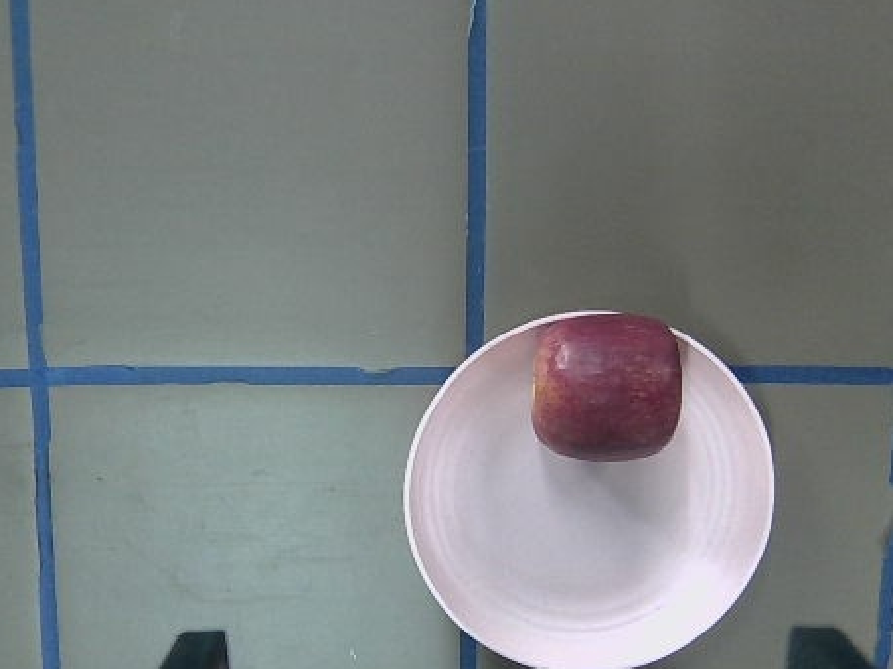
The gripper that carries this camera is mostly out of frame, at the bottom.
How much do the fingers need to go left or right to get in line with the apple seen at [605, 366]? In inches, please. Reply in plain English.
The left/right displacement of the apple seen at [605, 366] relative to the tool tip is 2.4 inches right.

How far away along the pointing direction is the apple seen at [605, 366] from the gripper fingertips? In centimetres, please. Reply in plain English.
The axial distance from the jaws to the apple seen at [605, 366] is 28.6 centimetres.

